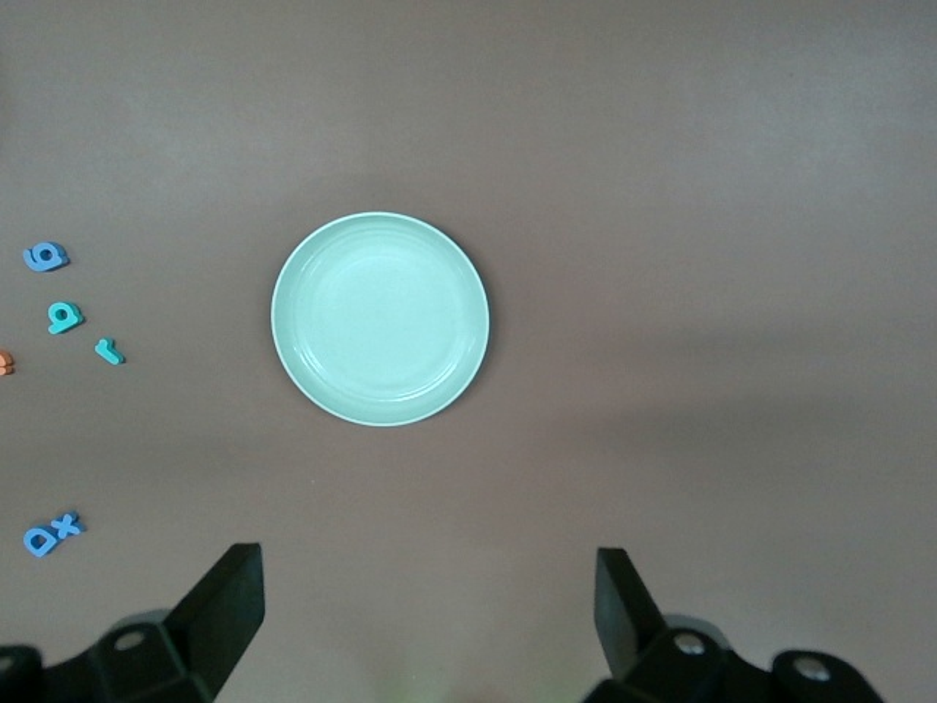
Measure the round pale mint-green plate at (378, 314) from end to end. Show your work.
Actual size ≈ 19.8 cm
Endpoints: (271, 319), (488, 319)
Size in the image = 488 - 271 = 217 px
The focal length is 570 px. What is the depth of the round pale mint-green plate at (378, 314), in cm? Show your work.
Depth = focal length * actual size / size in the image = 570 * 19.8 / 217 = 52.0 cm
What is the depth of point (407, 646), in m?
0.626
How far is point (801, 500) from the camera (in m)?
0.579
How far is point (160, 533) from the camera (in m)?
0.598
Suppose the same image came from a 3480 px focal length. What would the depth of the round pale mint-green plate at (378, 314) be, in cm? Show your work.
Depth = focal length * actual size / size in the image = 3480 * 19.8 / 217 = 317.5 cm
